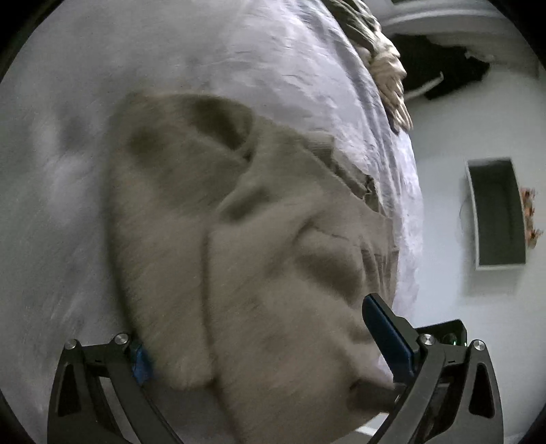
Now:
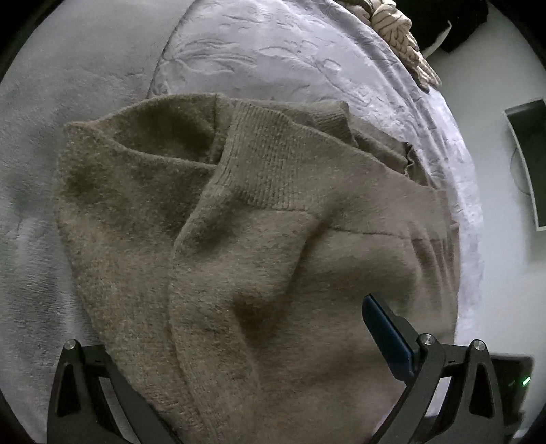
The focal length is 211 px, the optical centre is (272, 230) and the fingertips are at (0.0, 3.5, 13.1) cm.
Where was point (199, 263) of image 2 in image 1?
[229, 232]
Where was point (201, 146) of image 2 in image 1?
[237, 144]
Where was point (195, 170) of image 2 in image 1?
[230, 161]
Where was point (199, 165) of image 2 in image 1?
[233, 157]
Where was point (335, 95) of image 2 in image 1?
[326, 128]
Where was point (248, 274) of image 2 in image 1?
[259, 247]
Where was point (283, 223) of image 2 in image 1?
[285, 216]
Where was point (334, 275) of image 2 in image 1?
[311, 260]
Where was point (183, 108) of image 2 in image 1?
[227, 110]
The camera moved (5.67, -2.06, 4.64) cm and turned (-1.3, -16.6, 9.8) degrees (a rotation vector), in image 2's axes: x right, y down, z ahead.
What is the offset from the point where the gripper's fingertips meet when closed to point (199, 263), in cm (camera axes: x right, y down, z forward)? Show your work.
Same point in image 1: (229, 232)
Lens distortion: small
With the camera's turn undone = (229, 232) rotated by (1.3, 16.6, -9.8) degrees = (291, 229)
Parallax in x = 291 − 199 = 92 px
Pixels from centre = 291 − 272 = 19 px
Depth = (focal length × move right − pixels from centre × move ahead) / parallax = (211 × 5.67 − 19 × 4.64) / 92 = (1196.37 − 88.16) / 92 = 1108.21 / 92 = 12.0 cm
Right of the camera ≈ -4.4 cm
Down from the camera ≈ 1.9 cm
Offset = (right, down, depth) − fingertips = (-4.4, 1.9, 12.0) − (0.0, 3.5, 13.1) = (-4.4, -1.6, -1.1) cm
Would closing now pinch that exact spot? maybe
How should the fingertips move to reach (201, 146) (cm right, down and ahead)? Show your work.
Same point in image 1: (237, 144)
Lens distortion: large, but it has little effect on this depth
With the camera's turn undone = (237, 144) rotated by (1.3, 16.6, -9.8) degrees = (284, 142)
Parallax in x = 284 − 201 = 83 px
Pixels from centre = 284 − 272 = 12 px
Depth = (focal length × move right − pixels from centre × move ahead) / parallax = (211 × 5.67 − 12 × 4.64) / 83 = (1196.37 − 55.68) / 83 = 1140.69 / 83 = 13.7 cm
Right of the camera ≈ -5.1 cm
Down from the camera ≈ -6.1 cm
Offset = (right, down, depth) − fingertips = (-5.1, -6.1, 13.7) − (0.0, 3.5, 13.1) = (-5.1, -9.6, 0.6) cm
Would closing now pinch that exact spot? no
